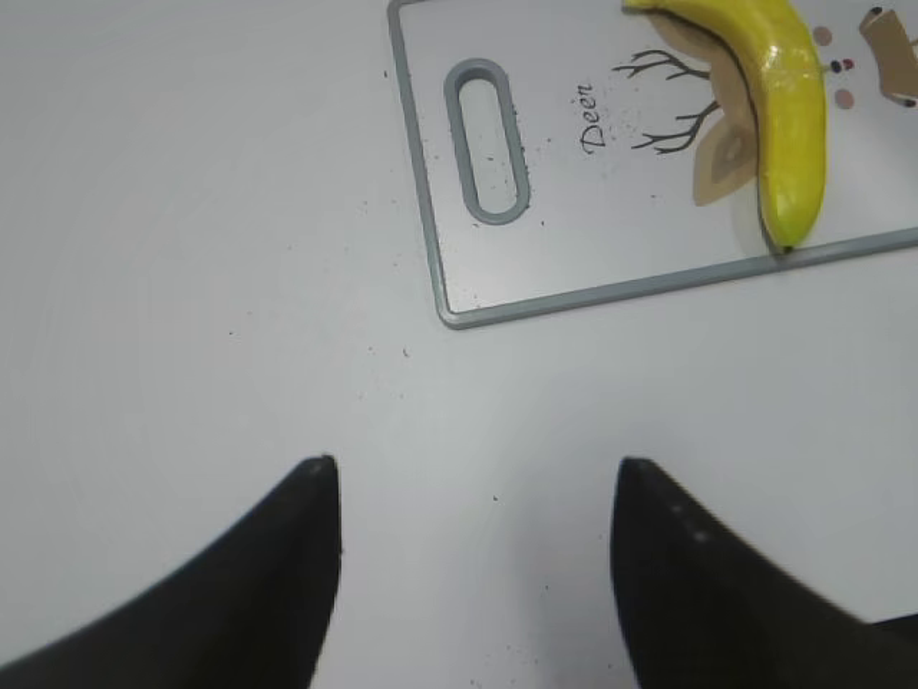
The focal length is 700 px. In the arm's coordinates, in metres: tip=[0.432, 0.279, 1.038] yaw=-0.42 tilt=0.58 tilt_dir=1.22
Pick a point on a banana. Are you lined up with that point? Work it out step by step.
Banana: at (769, 42)
Spot straight below the gripper: (493, 492)
Error right in the image: about 0.154 m
Error up in the image: about 0.246 m
Image right, in the arm's axes = (cos(yaw), sin(yaw)) = (cos(-0.42), sin(-0.42)) = (0.913, -0.408)
Image up, in the arm's axes = (-sin(yaw), cos(yaw)) = (0.408, 0.913)
Move = error right * image right + error up * image up = 0.154 * (0.913, -0.408) + 0.246 * (0.408, 0.913) = (0.241, 0.162) m
Target = tip + move = (0.432, 0.279) + (0.241, 0.162) = (0.673, 0.441) m
Length of the move = sqrt(0.241^2 + 0.162^2) = 0.290 m
Lined up (within 0.02 m)? 0.290 >= 0.02, so no
